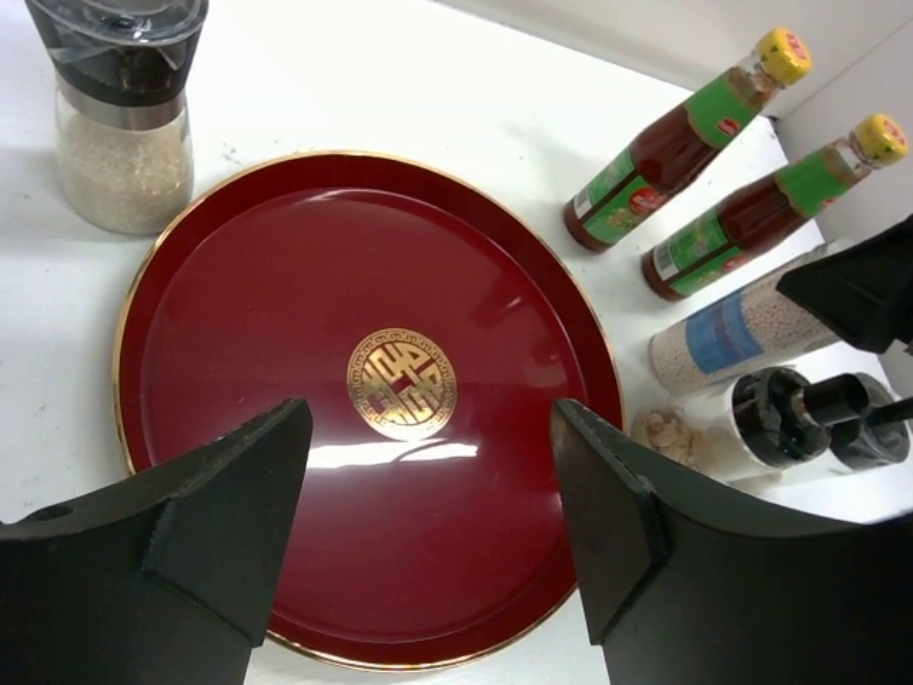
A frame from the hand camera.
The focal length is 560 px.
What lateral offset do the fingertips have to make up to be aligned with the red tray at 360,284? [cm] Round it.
5 left
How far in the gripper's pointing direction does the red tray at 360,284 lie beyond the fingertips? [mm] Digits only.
172
